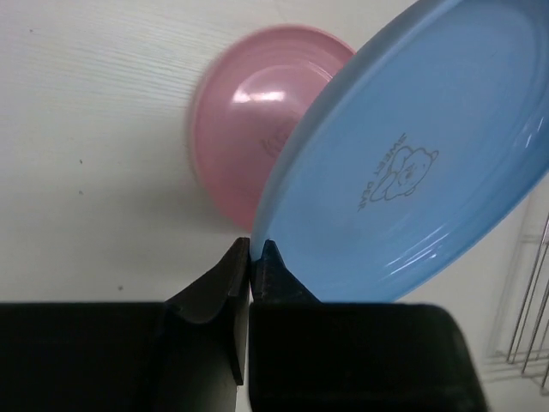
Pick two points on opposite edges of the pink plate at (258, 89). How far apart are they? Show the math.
Physical span ~ 17.6 cm
Opposite edges: (206, 189), (301, 27)
Span in pixels = sqrt((301 - 206)**2 + (189 - 27)**2) = 188 px
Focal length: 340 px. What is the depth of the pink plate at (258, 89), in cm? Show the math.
Distance from the camera = focal length * physical span / span in pixels = 340 * 17.6 / 188 = 31.8 cm
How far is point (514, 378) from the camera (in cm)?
56.3
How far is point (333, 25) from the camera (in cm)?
32.7
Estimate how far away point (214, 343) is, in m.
0.06
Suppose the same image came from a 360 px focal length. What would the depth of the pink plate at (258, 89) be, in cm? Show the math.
Distance from the camera = focal length * physical span / span in pixels = 360 * 17.6 / 188 = 33.7 cm
